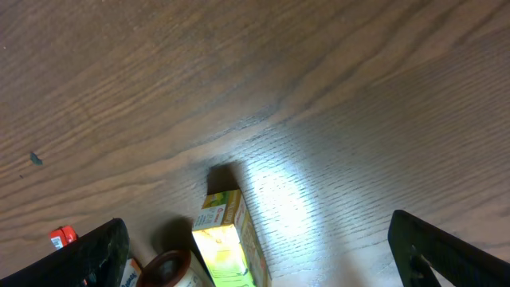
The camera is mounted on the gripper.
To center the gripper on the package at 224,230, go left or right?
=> left
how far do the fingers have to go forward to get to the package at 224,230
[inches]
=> 3.7
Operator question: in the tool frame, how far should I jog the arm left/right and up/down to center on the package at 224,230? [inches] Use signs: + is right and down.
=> [-0.9, 3.4]
